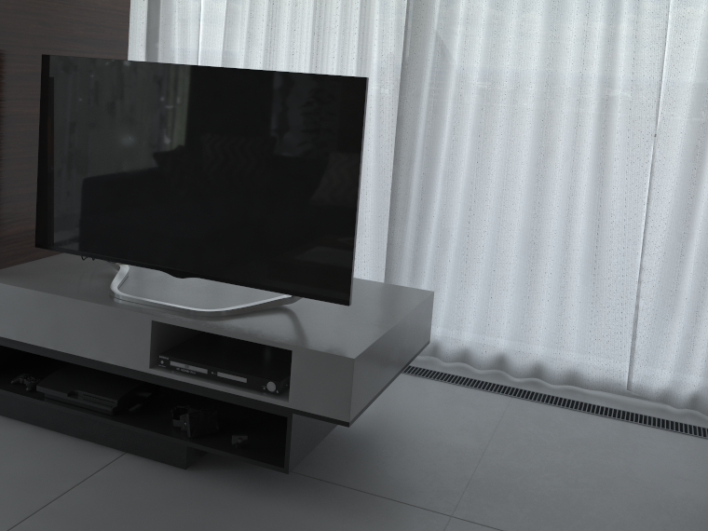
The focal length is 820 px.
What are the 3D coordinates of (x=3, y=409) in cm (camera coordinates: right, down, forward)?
(-125, 51, 295)

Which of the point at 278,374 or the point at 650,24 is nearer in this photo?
the point at 278,374

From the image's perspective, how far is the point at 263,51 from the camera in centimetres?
401

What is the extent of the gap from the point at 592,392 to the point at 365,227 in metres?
1.23

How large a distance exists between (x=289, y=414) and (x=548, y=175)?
67.5 inches

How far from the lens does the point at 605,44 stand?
3.37 meters

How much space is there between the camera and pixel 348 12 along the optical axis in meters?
3.77

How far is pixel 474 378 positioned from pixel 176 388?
62.7 inches

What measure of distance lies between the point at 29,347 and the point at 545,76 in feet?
7.54

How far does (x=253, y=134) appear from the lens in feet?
8.45

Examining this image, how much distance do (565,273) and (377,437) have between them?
1.15 meters

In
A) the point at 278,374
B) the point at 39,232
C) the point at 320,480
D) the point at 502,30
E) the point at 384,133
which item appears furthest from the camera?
the point at 384,133

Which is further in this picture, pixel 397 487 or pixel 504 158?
pixel 504 158

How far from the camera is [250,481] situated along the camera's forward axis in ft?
8.84

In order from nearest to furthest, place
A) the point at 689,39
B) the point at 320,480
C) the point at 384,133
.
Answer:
1. the point at 320,480
2. the point at 689,39
3. the point at 384,133

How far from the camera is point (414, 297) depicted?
3.06m

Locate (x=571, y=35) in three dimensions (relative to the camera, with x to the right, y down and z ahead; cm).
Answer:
(93, -98, 348)

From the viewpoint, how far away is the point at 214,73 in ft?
8.47

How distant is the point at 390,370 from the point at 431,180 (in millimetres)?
1275

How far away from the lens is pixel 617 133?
137 inches

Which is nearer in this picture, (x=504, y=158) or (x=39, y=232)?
(x=39, y=232)

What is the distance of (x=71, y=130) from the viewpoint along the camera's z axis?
2820 millimetres

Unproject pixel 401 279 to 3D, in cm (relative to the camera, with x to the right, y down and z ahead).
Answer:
(22, 6, 392)
